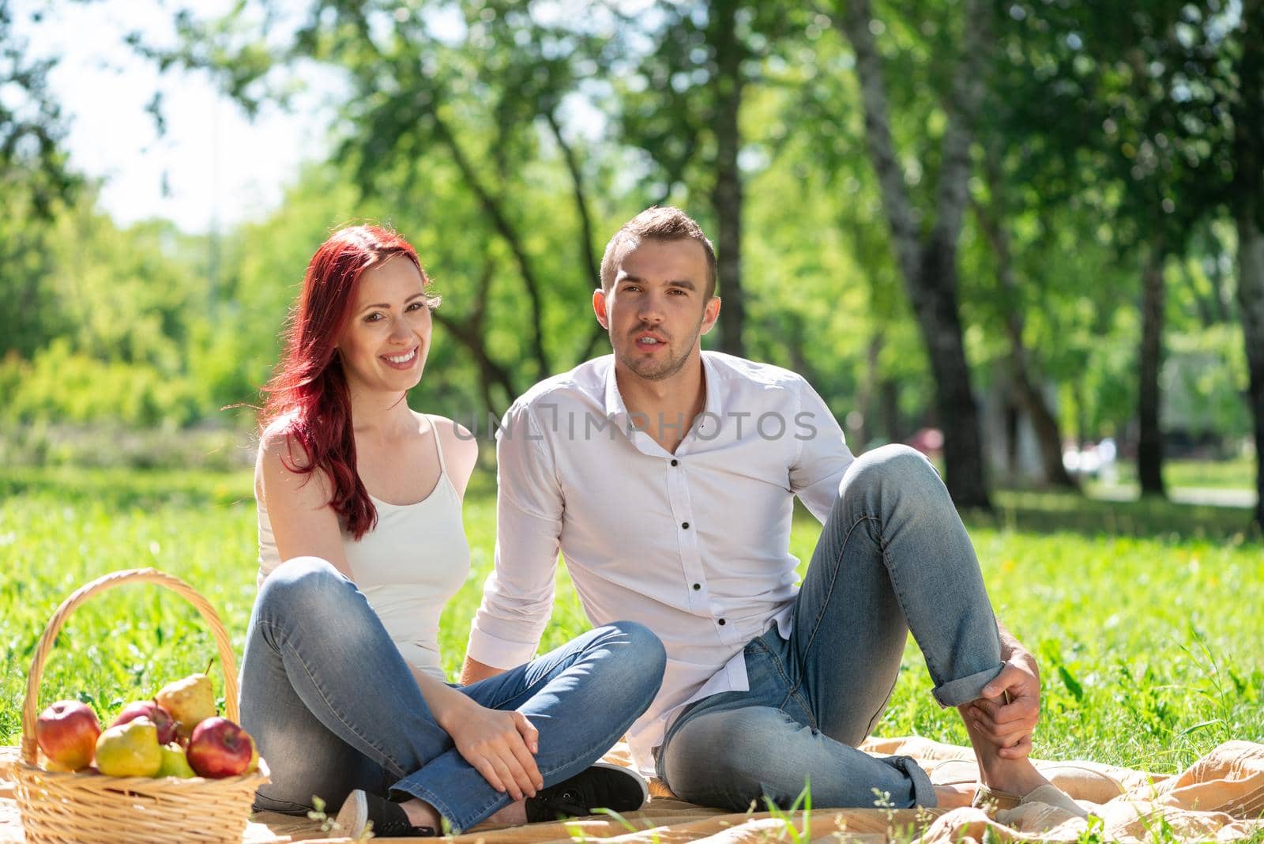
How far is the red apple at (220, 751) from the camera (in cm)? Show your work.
Edges: (186, 749), (255, 749)
Physical size: about 14.9 cm
Apparent size = 255 - 186 = 69 px
Focal length: about 1300 px
Distance = focal length * physical size / apparent size = 1300 * 14.9 / 69 = 280.7 cm
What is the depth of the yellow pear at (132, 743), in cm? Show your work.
Edges: (95, 747), (161, 747)
Physical size: about 13.9 cm
Apparent size = 161 - 95 = 66 px
Distance = focal length * physical size / apparent size = 1300 * 13.9 / 66 = 273.8 cm
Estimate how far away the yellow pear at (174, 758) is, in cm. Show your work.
Edges: (157, 776), (196, 776)
Physical size: about 8.3 cm
Apparent size = 196 - 157 = 39 px
Distance = focal length * physical size / apparent size = 1300 * 8.3 / 39 = 276.7 cm
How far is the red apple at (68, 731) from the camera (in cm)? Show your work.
Edges: (68, 700), (68, 771)
Physical size: about 15.4 cm
Apparent size = 771 - 700 = 71 px
Distance = focal length * physical size / apparent size = 1300 * 15.4 / 71 = 282.0 cm
